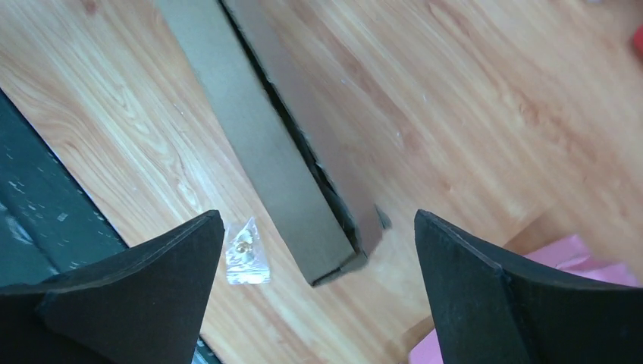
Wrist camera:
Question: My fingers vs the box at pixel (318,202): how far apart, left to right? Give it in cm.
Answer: 0.6 right

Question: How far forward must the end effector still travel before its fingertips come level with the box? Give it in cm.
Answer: 1.1

